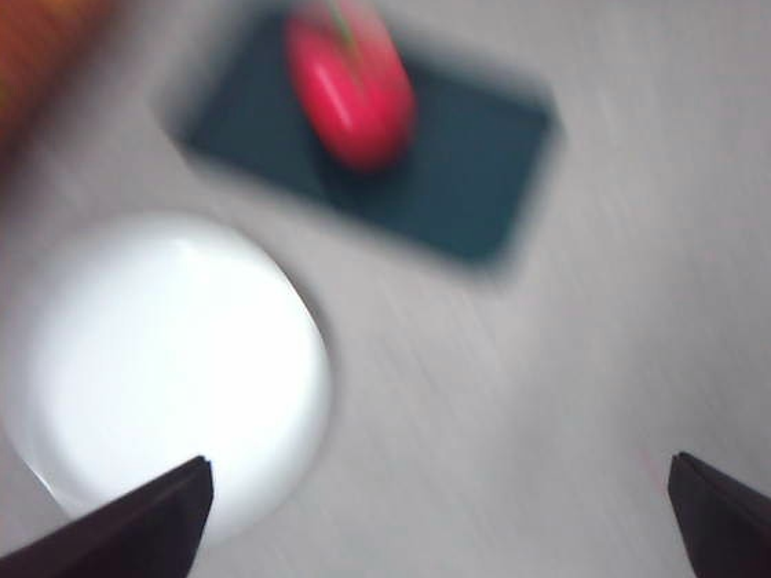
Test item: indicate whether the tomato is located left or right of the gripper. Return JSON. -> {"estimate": "left"}
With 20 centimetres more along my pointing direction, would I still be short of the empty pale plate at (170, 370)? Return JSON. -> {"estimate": true}
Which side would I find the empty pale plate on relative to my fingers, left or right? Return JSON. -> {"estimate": "left"}
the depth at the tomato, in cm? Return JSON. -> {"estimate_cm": 40.4}
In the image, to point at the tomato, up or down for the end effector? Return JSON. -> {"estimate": "up"}
